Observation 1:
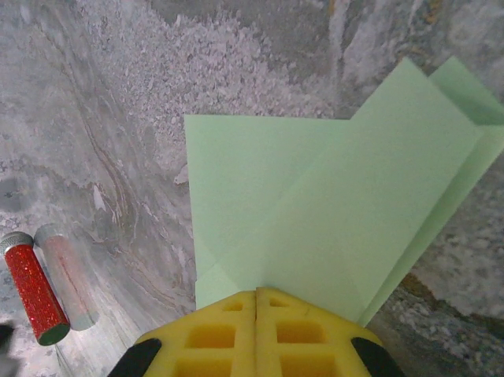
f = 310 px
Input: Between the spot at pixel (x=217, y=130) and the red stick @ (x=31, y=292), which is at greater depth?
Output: Of the pair the spot at pixel (x=217, y=130) and the red stick @ (x=31, y=292), the one farther out is the red stick @ (x=31, y=292).
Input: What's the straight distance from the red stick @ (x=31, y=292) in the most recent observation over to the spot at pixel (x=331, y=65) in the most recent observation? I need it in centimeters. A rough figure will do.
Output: Taking depth into account, the red stick @ (x=31, y=292) in the most recent observation and the spot at pixel (x=331, y=65) in the most recent observation are 54 cm apart.
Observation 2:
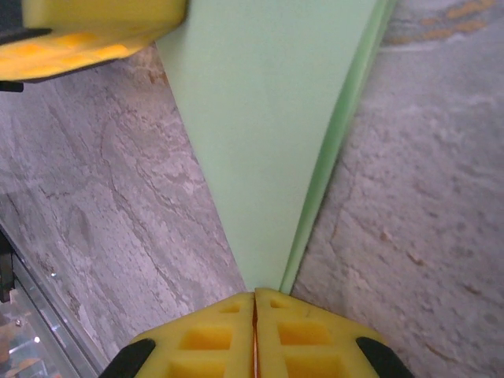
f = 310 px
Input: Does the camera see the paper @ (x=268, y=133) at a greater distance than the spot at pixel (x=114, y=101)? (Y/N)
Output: N
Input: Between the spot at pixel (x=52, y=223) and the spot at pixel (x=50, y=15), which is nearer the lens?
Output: In this photo, of the spot at pixel (x=50, y=15) and the spot at pixel (x=52, y=223), the one closer to the camera is the spot at pixel (x=50, y=15).
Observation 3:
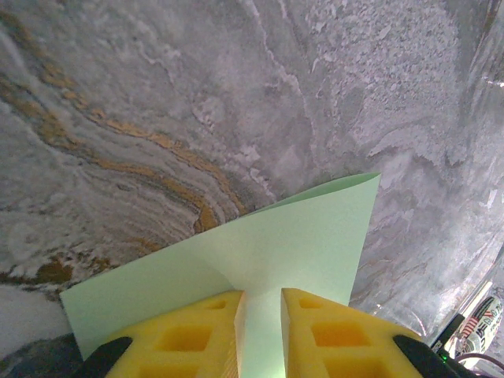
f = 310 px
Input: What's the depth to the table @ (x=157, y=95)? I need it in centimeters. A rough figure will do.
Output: Measured from the camera, the table @ (x=157, y=95) is 5 cm away.
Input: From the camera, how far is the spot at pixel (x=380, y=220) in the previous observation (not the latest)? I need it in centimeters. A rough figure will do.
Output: Measured from the camera, the spot at pixel (x=380, y=220) in the previous observation (not the latest) is 7 cm away.
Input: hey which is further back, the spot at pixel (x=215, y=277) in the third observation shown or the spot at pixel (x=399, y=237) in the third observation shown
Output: Depth comparison of the spot at pixel (x=215, y=277) in the third observation shown and the spot at pixel (x=399, y=237) in the third observation shown: the farther is the spot at pixel (x=399, y=237) in the third observation shown.
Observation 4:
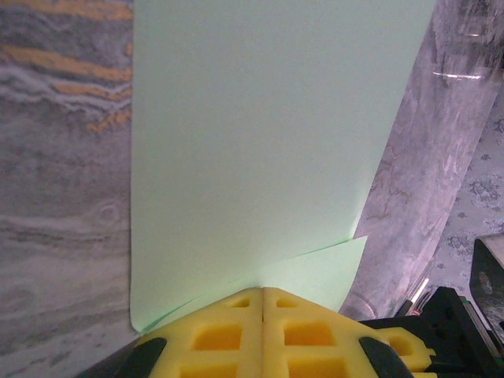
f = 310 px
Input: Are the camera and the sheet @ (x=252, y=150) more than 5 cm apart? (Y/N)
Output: Y
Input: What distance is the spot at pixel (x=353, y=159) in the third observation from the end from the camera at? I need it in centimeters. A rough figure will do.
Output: The spot at pixel (x=353, y=159) in the third observation from the end sits 7 cm from the camera.
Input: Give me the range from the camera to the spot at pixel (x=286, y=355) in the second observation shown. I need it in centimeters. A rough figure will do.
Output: The camera's distance to the spot at pixel (x=286, y=355) in the second observation shown comes out to 6 cm.
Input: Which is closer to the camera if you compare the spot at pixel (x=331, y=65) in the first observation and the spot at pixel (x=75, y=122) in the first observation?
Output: Of the spot at pixel (x=75, y=122) in the first observation and the spot at pixel (x=331, y=65) in the first observation, the one nearer the lens is the spot at pixel (x=331, y=65) in the first observation.
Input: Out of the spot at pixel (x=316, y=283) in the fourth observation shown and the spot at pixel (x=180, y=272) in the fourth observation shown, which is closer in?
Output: Looking at the spot at pixel (x=316, y=283) in the fourth observation shown and the spot at pixel (x=180, y=272) in the fourth observation shown, the camera sits closer to the spot at pixel (x=180, y=272) in the fourth observation shown.
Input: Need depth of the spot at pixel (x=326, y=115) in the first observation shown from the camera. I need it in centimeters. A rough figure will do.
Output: The distance between the lens and the spot at pixel (x=326, y=115) in the first observation shown is 7 cm.
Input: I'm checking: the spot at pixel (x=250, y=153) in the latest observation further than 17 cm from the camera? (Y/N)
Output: N
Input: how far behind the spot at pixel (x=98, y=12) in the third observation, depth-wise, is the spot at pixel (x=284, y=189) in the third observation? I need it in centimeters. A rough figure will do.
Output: The spot at pixel (x=284, y=189) in the third observation is more remote from the camera than the spot at pixel (x=98, y=12) in the third observation by 4 cm.
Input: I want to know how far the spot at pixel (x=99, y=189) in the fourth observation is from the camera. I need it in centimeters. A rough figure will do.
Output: The spot at pixel (x=99, y=189) in the fourth observation sits 5 cm from the camera.
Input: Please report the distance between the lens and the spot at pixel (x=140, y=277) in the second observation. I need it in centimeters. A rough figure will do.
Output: The depth at the spot at pixel (x=140, y=277) in the second observation is 14 cm.
